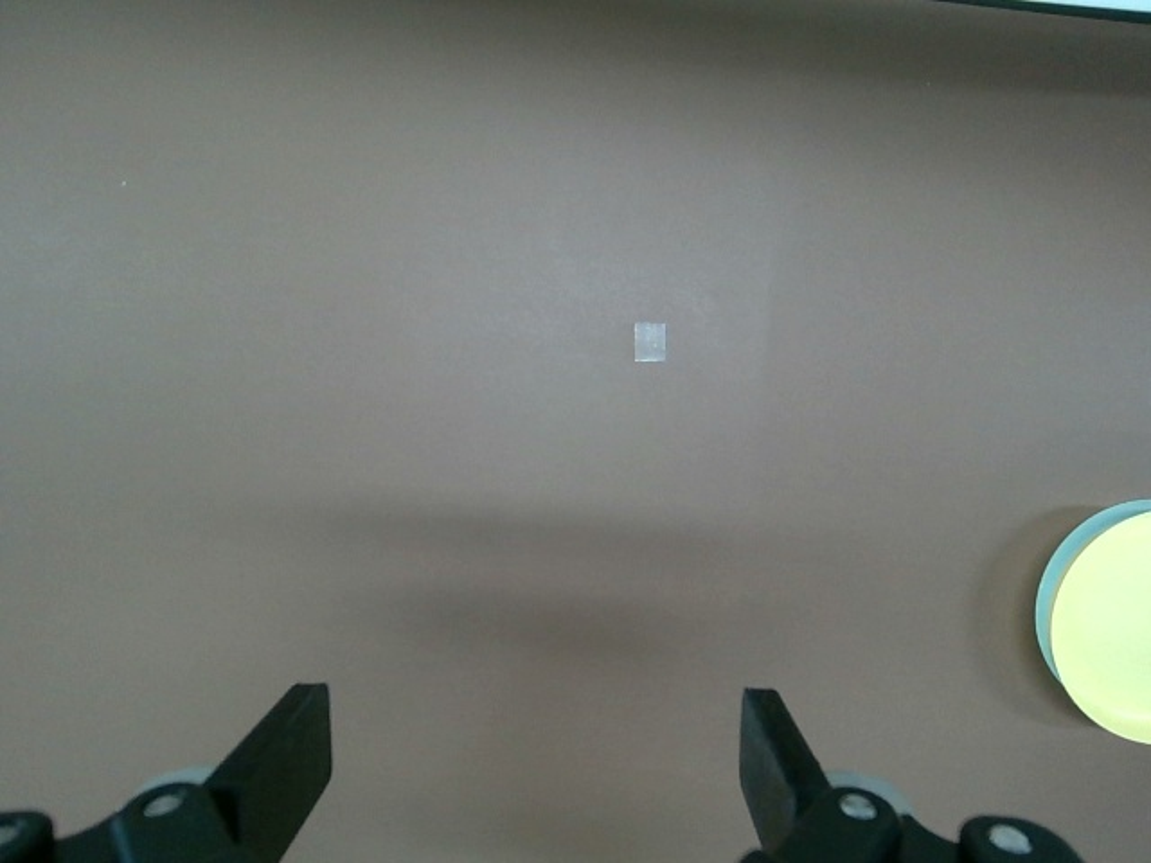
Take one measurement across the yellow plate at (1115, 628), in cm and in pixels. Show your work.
Real size ≈ 15.3 cm
Opposite edges: (1100, 534), (1100, 725)
Size in pixels = 725 - 534 = 191 px
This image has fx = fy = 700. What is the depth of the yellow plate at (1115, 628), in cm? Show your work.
Depth = focal length * real size / size in pixels = 700 * 15.3 / 191 = 56.1 cm
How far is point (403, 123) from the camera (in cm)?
53.1
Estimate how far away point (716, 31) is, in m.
0.529
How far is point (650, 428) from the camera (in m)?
0.548
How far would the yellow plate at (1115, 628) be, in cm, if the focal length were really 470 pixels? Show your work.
Depth = focal length * real size / size in pixels = 470 * 15.3 / 191 = 37.6 cm
